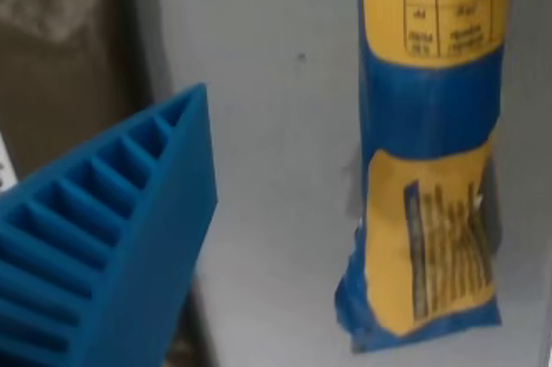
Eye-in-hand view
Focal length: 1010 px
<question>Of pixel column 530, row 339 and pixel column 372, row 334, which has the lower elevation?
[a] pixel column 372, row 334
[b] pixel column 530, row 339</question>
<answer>b</answer>
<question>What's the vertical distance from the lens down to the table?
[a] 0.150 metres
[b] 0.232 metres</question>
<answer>b</answer>
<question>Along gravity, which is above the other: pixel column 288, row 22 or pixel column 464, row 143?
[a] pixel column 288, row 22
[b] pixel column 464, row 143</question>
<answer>b</answer>
